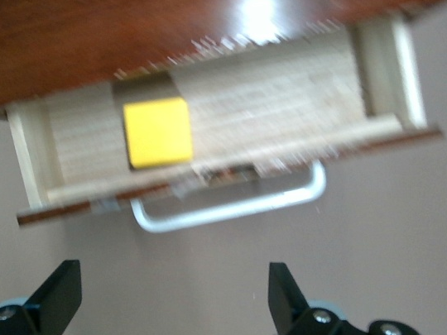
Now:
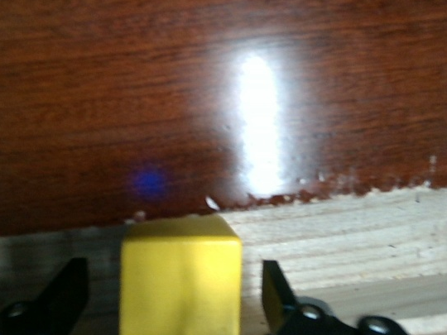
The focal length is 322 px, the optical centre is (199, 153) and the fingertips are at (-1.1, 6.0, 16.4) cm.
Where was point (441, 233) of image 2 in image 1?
[333, 102]
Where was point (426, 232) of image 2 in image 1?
[322, 101]
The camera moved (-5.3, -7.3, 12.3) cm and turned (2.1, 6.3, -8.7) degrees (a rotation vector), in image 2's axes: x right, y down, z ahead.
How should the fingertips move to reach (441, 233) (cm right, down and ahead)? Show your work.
In image 1: (333, 102)
Lens distortion: small
With the camera's turn undone = (333, 102) rotated by (-2.1, -6.3, 8.7) degrees = (298, 133)
Shift in x = 298 - 441 = -143 px
Pixels from centre = 298 - 199 = 99 px
Depth = (focal length · move right - pixels from centre · move ahead) / shift = (322 · (-5.3) - 99 · 12.3) / (-143) = (-1706.6 - 1217.7) / (-143) = -2924.3 / (-143) = 20.4 cm
Right of the camera ≈ 15.6 cm
Down from the camera ≈ 5.2 cm
From the fingertips = (right, down, depth) - fingertips = (15.6, 5.2, 20.4) - (-1.1, 6.0, 16.4) = (16.7, -0.8, 4.0) cm
Between the fingers? no
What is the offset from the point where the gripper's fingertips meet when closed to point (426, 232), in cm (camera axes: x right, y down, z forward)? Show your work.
In image 1: (322, 101)
Lens distortion: small
With the camera's turn undone = (322, 101) rotated by (-2.1, -6.3, 8.7) degrees = (288, 130)
Shift in x = 288 - 426 = -138 px
Pixels from centre = 288 - 199 = 89 px
Depth = (focal length · move right - pixels from centre · move ahead) / shift = (322 · (-5.3) - 89 · 12.3) / (-138) = (-1706.6 - 1094.7) / (-138) = -2801.3 / (-138) = 20.3 cm
Right of the camera ≈ 14.6 cm
Down from the camera ≈ 5.1 cm
From the fingertips = (right, down, depth) - fingertips = (14.6, 5.1, 20.3) - (-1.1, 6.0, 16.4) = (15.7, -0.9, 3.9) cm
Between the fingers? no
